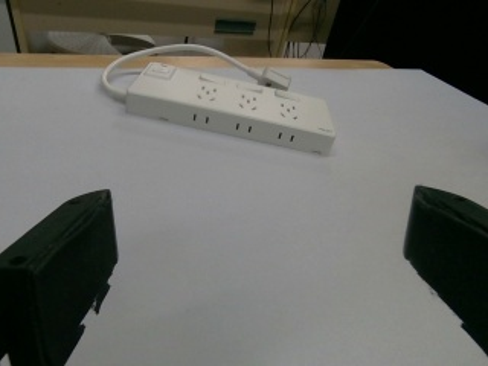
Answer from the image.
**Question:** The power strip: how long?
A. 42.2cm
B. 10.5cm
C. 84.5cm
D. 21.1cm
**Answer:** D.

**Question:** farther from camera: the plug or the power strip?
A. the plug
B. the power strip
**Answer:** A.

